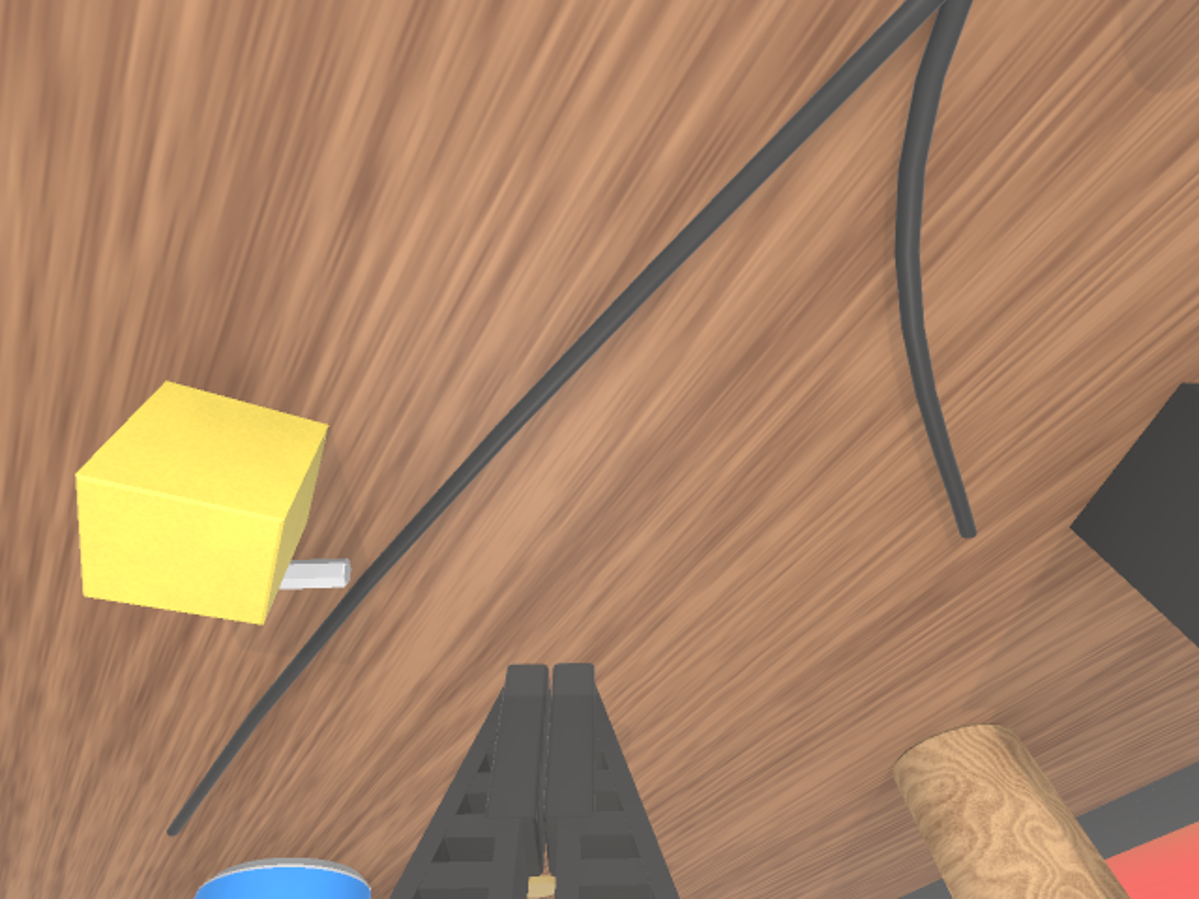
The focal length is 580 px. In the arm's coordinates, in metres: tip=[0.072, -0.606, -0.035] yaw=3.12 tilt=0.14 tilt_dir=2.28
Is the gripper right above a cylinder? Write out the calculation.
Cylinder: pixel (997, 819)
Where the gripper would land: (545, 533)
Error right in the picture ≈ 0.160 m
Error up in the picture ≈ -0.138 m
Picture right, in the arm's axes = (cos(yaw), sin(yaw)) = (cos(3.12), sin(3.12)) = (-1.000, 0.022)
Picture up, in the arm's axes = (-sin(yaw), cos(yaw)) = (-0.022, -1.000)
Move = error right × picture right + error up × picture up = 0.160 × (-1.000, 0.022) + (-0.138) × (-0.022, -1.000) = (-0.157, 0.142) m
New position = tip + move = (0.072, -0.606) + (-0.157, 0.142) = (-0.085, -0.464) m
Length of the move = √((-0.157)² + 0.142²) = 0.212 m
Lined up (within 0.02 m)? 0.212 ≥ 0.02, so no
